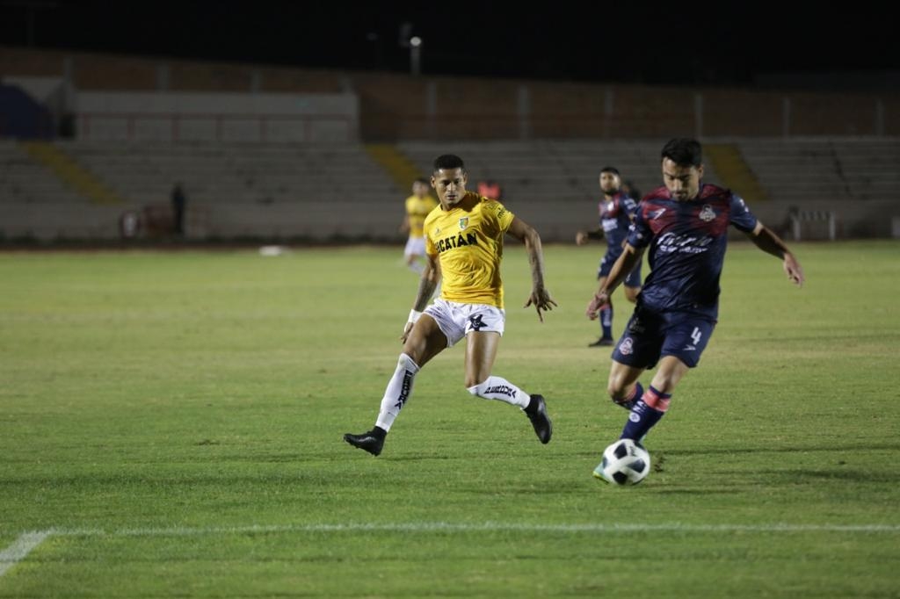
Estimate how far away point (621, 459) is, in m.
15.633
